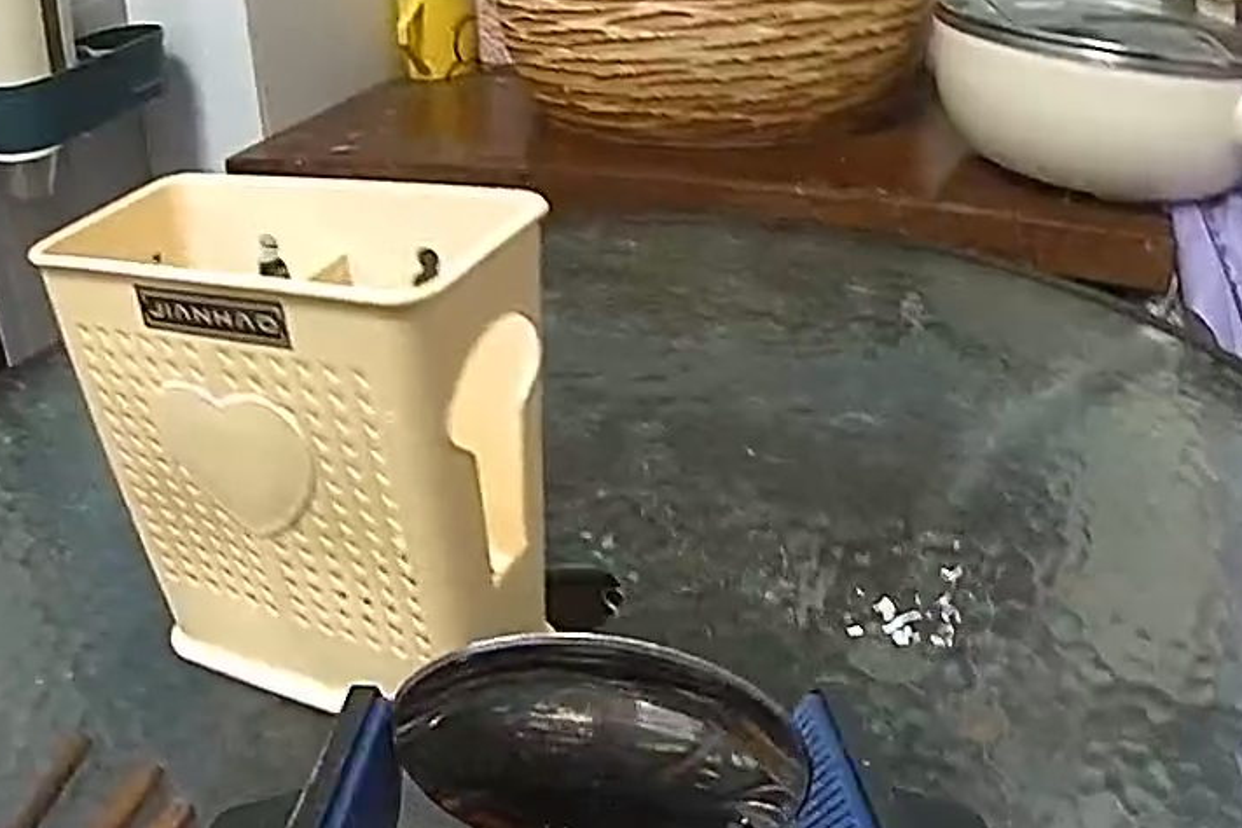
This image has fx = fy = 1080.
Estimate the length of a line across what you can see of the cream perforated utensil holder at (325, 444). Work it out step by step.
Real span: about 16.9 cm
Edge pixels: (288, 180), (288, 696)
Span in pixels = 696 - 180 = 516 px
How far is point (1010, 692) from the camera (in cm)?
32.9
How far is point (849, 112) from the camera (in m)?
0.827
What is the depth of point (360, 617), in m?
0.309
